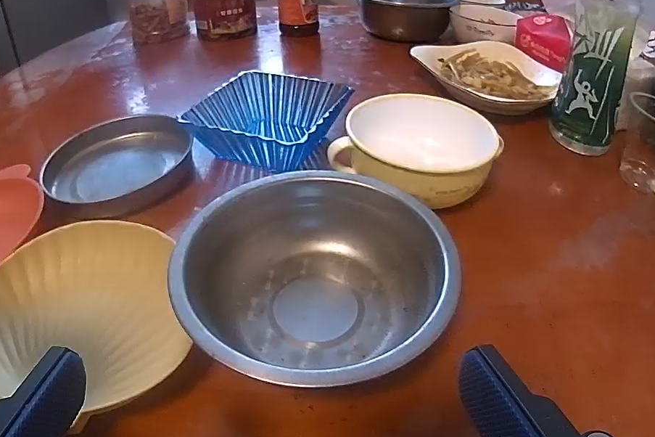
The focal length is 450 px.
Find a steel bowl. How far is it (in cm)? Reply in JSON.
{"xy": [312, 275], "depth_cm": 26.9}
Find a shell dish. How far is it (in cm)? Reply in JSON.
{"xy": [73, 305], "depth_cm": 25.8}
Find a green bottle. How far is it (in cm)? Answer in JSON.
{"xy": [592, 51], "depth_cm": 29.6}
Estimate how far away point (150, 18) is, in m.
0.648
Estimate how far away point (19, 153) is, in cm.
42.9
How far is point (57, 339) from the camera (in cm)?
24.1
